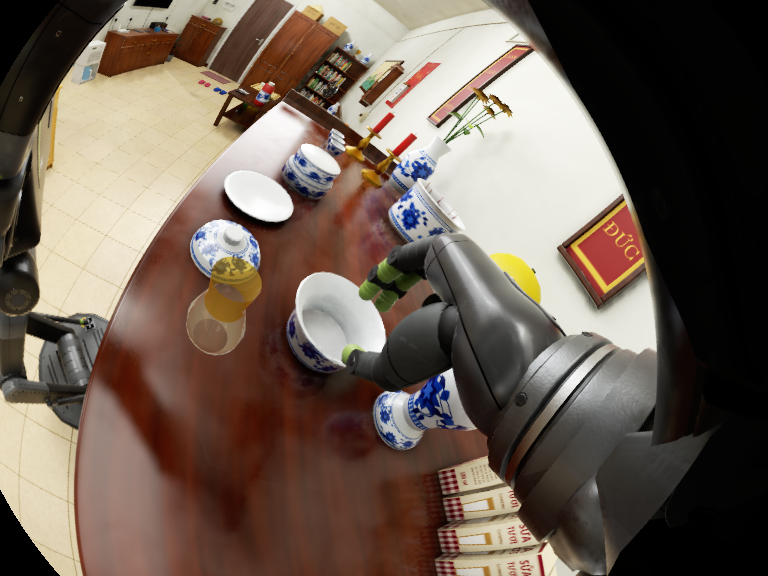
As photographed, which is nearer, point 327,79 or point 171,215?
point 171,215

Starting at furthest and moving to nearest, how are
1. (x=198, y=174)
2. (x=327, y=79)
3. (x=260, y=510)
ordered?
(x=327, y=79) > (x=198, y=174) > (x=260, y=510)

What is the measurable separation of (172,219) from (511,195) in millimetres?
766

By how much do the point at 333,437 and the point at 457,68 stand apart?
6.291 ft

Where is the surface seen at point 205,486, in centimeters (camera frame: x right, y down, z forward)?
(-12.3, 13.7, 11.3)

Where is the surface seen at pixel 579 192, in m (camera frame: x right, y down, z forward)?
(0.485, -0.237, 0.492)

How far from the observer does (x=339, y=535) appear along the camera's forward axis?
0.148 meters

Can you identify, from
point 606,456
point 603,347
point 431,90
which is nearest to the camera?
point 606,456

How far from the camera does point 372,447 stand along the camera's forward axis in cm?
23.4

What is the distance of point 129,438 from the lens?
0.092 meters

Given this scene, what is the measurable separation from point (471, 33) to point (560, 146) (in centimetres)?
184.3

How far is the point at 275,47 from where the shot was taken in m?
2.964

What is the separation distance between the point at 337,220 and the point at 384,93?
246.3 centimetres

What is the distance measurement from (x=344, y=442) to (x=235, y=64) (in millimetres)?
6279

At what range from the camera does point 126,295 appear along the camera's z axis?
13.9 centimetres

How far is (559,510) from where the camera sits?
3.2 cm

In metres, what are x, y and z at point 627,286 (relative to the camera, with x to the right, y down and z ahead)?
(0.472, -0.003, 0.351)

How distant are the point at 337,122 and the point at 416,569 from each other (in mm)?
1100

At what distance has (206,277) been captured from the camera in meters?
0.211

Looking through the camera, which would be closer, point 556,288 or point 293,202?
point 293,202

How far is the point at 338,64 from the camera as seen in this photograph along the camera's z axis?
3.720 metres

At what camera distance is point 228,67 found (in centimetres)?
325.9

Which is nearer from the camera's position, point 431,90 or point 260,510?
point 260,510
